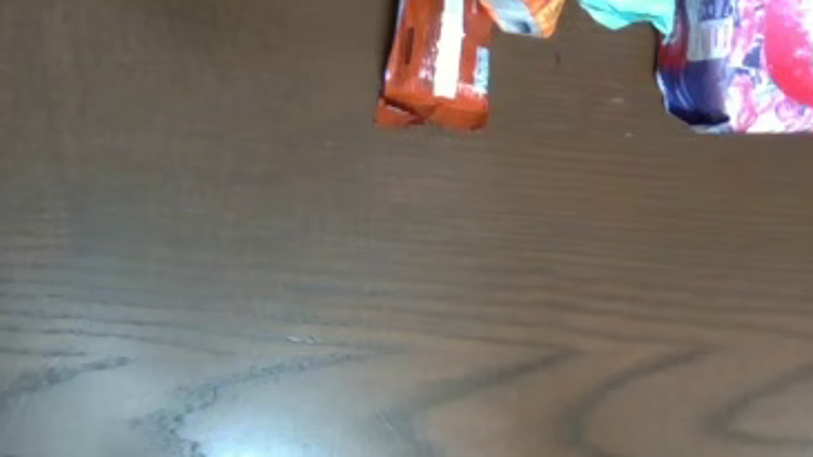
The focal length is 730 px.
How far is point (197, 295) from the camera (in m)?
0.332
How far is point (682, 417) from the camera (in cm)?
41.2
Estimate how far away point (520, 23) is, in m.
0.302
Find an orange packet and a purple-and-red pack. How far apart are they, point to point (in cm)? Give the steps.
Orange packet: pixel (439, 59), depth ≈ 30.7 cm
Purple-and-red pack: pixel (800, 52), depth ≈ 31.1 cm
Offset across the image ≈ 15.7 cm
Depth offset = 31.1 - 30.7 = 0.4 cm
Total distance = √(offset across the image² + depth offset²) = √(15.7² + 0.4²) = 15.7 cm
